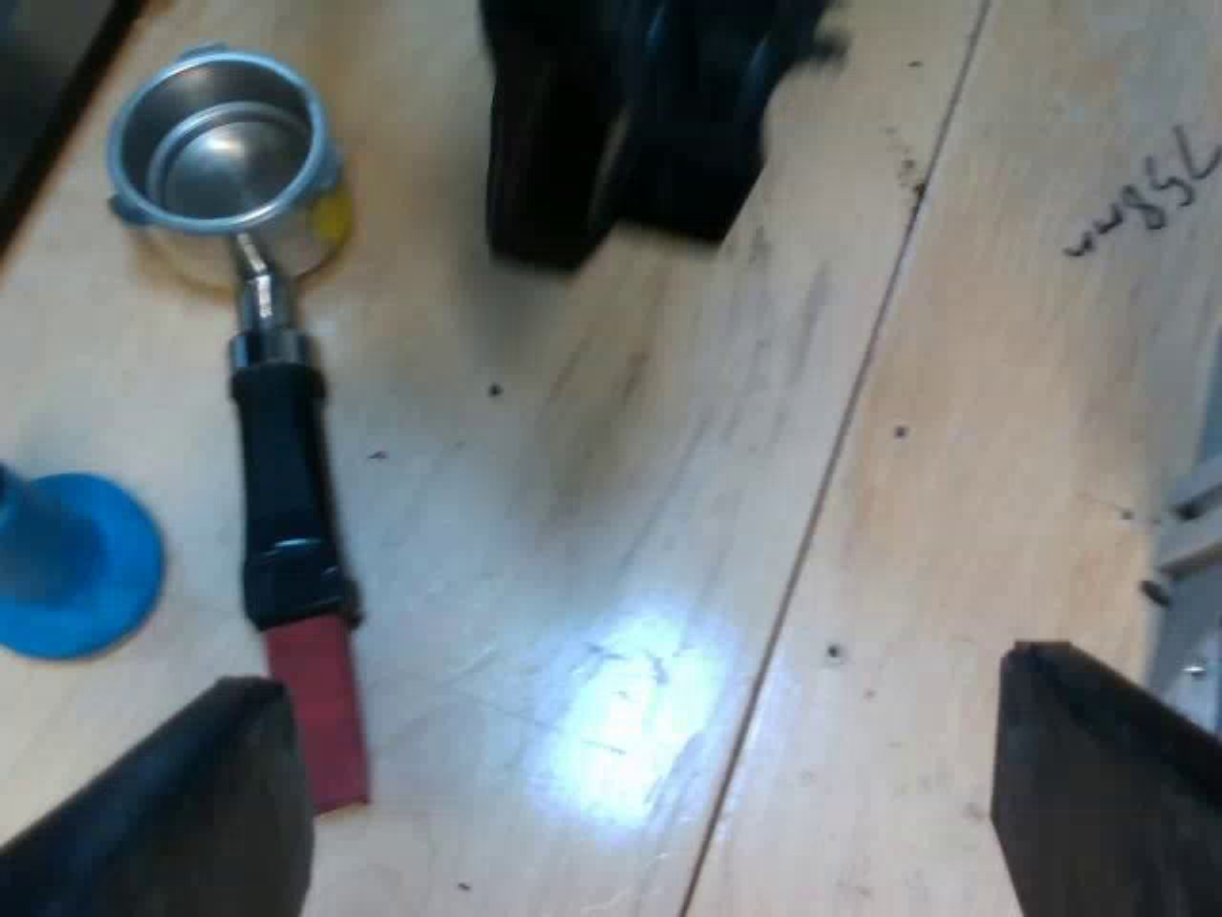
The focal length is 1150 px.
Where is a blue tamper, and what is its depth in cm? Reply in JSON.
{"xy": [77, 564], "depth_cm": 29.0}
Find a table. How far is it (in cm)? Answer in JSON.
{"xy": [631, 574], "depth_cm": 32.8}
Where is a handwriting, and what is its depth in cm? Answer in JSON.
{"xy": [1146, 191], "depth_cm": 37.4}
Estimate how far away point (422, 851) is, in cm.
30.3
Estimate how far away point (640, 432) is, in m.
0.340
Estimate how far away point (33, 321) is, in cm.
33.8
